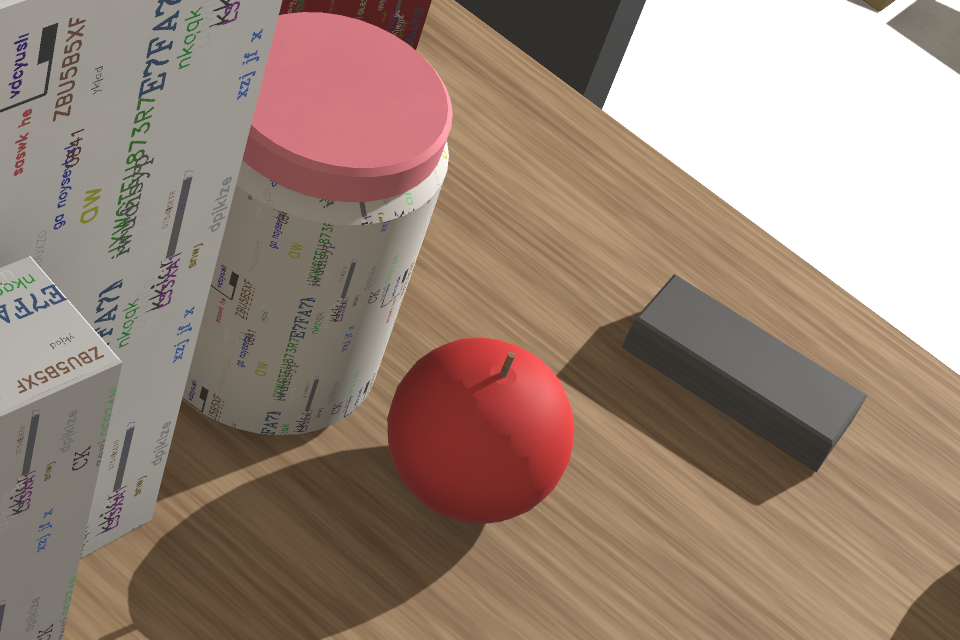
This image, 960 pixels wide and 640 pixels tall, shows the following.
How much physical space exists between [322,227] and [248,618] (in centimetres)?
13.2

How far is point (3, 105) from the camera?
1.680ft

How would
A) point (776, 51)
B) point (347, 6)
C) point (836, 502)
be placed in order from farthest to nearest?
point (776, 51) > point (347, 6) > point (836, 502)

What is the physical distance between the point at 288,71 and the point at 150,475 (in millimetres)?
137

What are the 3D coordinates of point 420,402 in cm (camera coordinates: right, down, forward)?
(-2.0, 2.8, 72.7)

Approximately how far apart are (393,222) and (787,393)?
0.657 feet

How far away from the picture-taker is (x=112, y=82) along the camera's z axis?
537mm

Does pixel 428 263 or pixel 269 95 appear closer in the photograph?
pixel 269 95

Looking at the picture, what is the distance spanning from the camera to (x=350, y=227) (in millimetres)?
684

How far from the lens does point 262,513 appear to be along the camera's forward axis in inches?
29.10

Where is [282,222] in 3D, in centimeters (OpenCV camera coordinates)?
(-6.2, -3.1, 68.2)

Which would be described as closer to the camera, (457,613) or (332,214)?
(332,214)

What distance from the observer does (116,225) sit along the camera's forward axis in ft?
1.91

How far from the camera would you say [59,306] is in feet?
1.79

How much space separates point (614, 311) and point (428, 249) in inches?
3.02

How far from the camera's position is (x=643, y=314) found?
827mm

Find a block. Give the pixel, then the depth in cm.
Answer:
[744, 372], 82.0 cm

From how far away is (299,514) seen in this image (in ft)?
2.44
